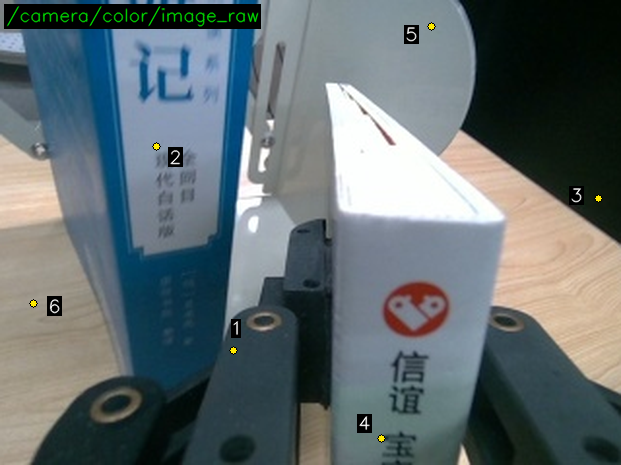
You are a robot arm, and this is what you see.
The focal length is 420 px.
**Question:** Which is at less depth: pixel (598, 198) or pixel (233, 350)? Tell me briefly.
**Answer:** The closer one is pixel (233, 350).

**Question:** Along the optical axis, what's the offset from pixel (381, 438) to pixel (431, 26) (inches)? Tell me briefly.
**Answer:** 4.2 inches more distance.

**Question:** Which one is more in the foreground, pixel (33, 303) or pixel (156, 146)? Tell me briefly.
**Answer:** Pixel (156, 146), it seems.

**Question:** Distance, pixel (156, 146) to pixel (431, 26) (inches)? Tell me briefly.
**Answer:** About 5.5 inches.

